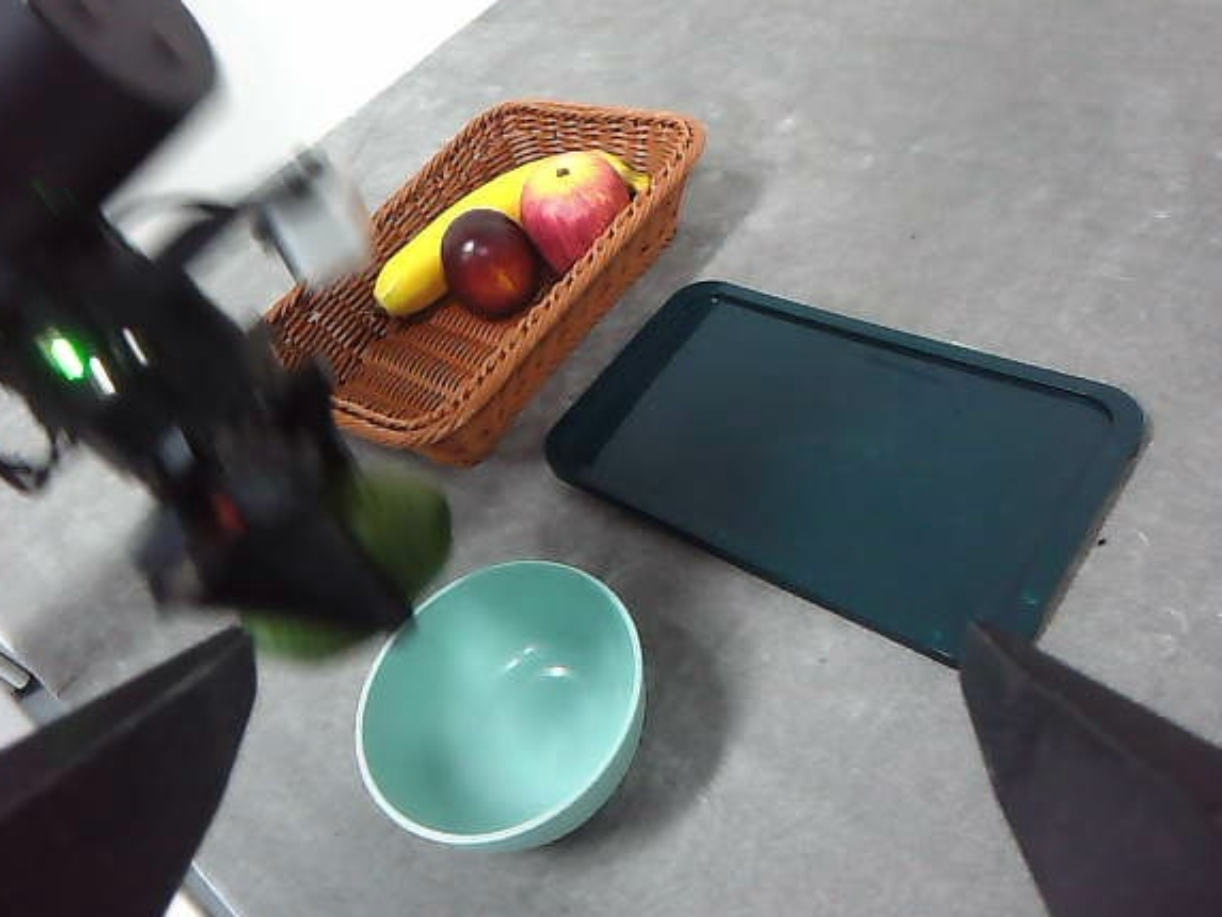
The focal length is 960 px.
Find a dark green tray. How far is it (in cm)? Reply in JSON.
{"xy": [911, 480], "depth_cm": 46.1}
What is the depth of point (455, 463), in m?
0.55
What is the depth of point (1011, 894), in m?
0.34
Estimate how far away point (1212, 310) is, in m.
0.49
